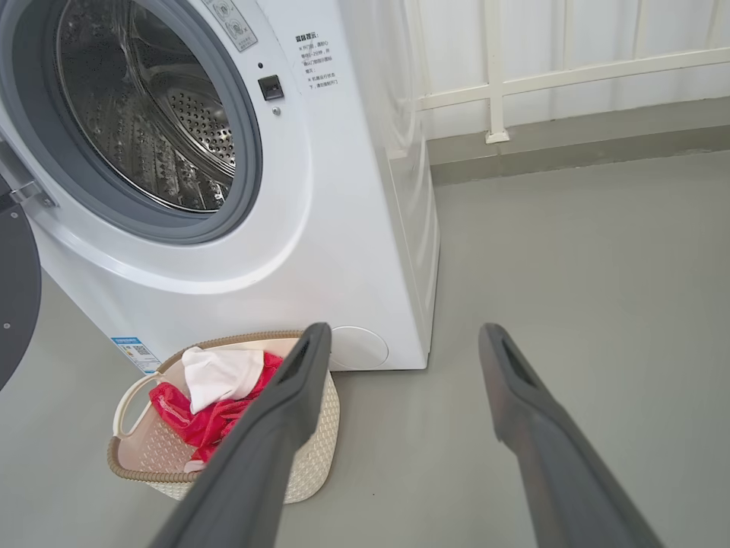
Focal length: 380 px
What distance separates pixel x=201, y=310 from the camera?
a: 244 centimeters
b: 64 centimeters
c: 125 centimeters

b

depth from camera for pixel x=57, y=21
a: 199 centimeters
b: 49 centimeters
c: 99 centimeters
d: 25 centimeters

b

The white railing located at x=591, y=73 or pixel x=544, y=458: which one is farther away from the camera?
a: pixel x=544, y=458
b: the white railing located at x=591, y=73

b

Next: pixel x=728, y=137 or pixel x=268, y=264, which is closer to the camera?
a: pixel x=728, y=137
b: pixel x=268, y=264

b

